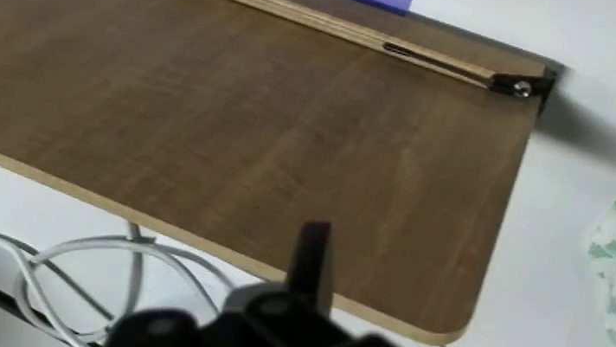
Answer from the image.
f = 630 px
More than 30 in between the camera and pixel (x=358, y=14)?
No
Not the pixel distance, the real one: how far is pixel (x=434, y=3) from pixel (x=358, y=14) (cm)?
Roughly 6.1 cm
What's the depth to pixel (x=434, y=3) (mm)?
Roughly 493 mm
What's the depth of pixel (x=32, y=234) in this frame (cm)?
Roughly 68.7 cm
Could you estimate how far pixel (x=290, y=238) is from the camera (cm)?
Roughly 31.9 cm
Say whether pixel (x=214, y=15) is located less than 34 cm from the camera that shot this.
No
